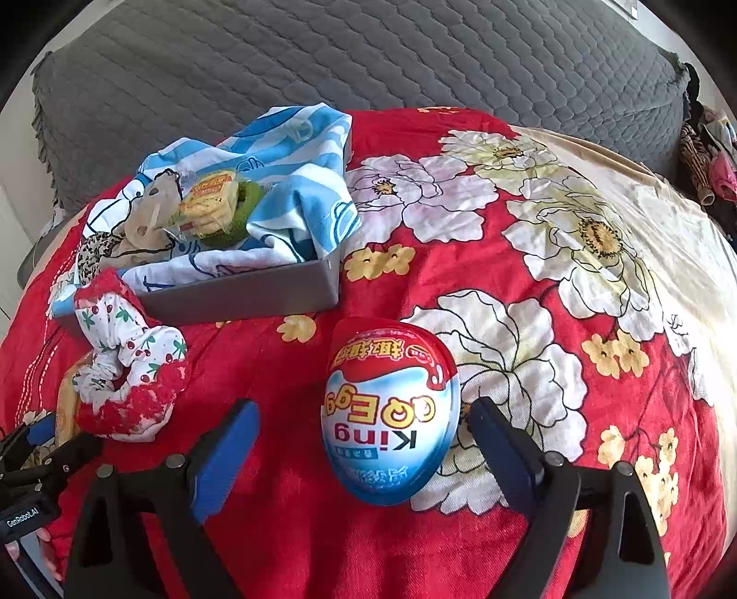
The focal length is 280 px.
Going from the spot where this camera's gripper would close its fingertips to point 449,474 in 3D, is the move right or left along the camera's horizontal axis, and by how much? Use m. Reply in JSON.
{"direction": "right", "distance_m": 0.033}

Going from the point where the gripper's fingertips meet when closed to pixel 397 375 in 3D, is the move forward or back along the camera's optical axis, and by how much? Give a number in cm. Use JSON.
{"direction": "back", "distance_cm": 4.3}

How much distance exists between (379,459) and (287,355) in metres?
0.08

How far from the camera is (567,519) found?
40mm

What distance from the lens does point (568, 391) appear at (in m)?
0.11

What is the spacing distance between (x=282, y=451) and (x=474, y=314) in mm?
111

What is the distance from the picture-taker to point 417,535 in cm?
8.6

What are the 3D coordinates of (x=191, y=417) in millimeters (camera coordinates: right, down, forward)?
(-93, 51, 124)

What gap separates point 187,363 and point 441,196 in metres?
0.21

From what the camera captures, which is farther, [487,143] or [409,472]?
[487,143]

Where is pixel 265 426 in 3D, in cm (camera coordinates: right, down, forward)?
(-4.7, 4.8, 11.9)

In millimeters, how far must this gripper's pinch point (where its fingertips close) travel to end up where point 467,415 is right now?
46

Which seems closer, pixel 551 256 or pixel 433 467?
pixel 433 467

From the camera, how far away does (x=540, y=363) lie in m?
0.12

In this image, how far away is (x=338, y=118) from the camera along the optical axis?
0.22 metres

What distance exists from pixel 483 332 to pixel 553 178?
7.94 inches

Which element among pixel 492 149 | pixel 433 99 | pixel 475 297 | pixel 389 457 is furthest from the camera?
pixel 433 99

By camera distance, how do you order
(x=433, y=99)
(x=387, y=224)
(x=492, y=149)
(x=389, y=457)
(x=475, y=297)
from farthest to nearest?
(x=433, y=99) > (x=492, y=149) > (x=387, y=224) > (x=475, y=297) > (x=389, y=457)

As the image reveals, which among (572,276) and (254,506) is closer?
(254,506)

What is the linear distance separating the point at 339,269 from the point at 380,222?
0.172ft

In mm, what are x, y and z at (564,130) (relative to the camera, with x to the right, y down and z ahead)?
(482, -468, 442)

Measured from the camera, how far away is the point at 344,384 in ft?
0.29

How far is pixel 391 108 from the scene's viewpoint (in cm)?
43.5

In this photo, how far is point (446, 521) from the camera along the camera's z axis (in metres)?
0.09

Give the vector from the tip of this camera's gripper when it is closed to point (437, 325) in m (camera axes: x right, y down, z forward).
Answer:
(0.033, -0.035, 0.004)

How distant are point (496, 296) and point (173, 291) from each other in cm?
18.0

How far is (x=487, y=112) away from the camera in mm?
437
